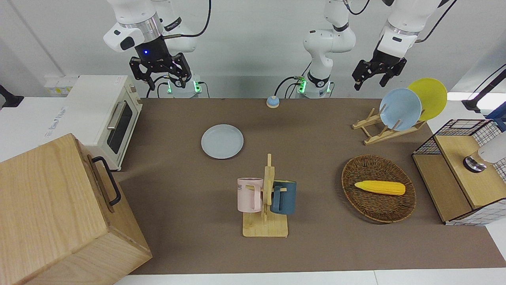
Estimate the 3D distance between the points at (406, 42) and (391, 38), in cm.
3.6
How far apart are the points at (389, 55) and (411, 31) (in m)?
0.077
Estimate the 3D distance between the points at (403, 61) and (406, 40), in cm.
13.7
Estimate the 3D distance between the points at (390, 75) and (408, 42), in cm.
17.0
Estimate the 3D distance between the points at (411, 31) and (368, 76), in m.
0.158
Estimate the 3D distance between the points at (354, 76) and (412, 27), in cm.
18.8
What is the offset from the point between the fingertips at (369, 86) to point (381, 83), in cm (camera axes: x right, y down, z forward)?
4.2, -1.2, 0.3
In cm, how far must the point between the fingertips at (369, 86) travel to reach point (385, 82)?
4.8
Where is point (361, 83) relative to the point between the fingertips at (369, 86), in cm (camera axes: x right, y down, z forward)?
-4.4, -0.2, -4.1
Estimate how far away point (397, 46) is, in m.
0.582
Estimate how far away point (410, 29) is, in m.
0.583
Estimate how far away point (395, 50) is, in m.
0.585
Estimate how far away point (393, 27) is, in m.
0.596
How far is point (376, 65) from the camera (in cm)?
69.5
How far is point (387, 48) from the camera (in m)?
0.591
